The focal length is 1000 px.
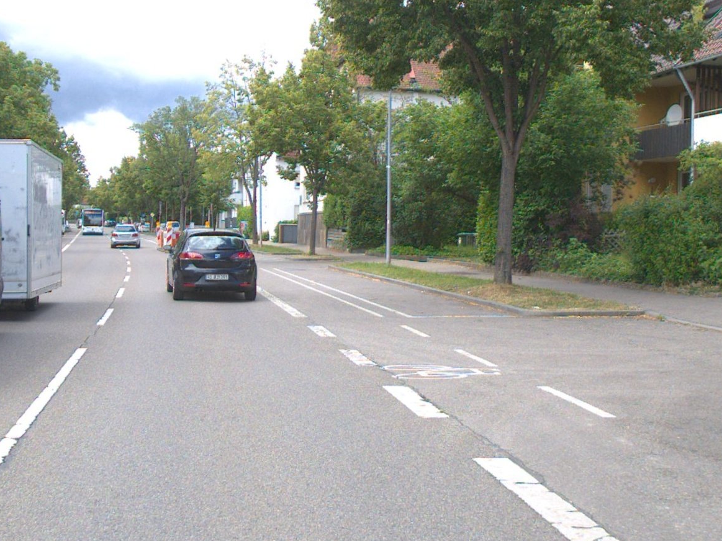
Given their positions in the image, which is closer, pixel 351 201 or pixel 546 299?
pixel 546 299

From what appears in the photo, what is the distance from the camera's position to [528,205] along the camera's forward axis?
2911 cm

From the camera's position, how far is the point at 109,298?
21.3 m

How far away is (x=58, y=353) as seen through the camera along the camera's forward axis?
12121mm

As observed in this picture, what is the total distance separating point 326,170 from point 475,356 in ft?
115

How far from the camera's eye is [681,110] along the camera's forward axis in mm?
36776

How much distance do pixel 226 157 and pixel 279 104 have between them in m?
21.1

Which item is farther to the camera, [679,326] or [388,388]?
[679,326]

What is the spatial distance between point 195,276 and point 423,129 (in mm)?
13226

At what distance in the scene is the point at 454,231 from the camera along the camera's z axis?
176 feet

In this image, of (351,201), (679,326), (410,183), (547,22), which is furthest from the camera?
(351,201)

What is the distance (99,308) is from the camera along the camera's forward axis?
18.9 m

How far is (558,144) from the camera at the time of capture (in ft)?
90.2

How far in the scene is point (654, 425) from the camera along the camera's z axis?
820cm

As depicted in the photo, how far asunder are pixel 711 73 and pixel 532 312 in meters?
20.6

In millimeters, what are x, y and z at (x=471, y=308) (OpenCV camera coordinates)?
(2085, 679, 19264)

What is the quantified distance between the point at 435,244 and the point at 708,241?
25459 mm

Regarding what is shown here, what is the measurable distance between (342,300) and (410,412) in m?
13.0

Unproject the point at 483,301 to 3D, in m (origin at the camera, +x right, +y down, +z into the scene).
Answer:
(2.42, 0.59, 20.17)

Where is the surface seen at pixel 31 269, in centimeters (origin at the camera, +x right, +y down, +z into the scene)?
(-532, -1, 1592)

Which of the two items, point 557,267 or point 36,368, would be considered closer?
point 36,368

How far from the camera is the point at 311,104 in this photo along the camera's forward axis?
141 ft

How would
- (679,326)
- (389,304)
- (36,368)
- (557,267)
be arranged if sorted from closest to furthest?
(36,368), (679,326), (389,304), (557,267)
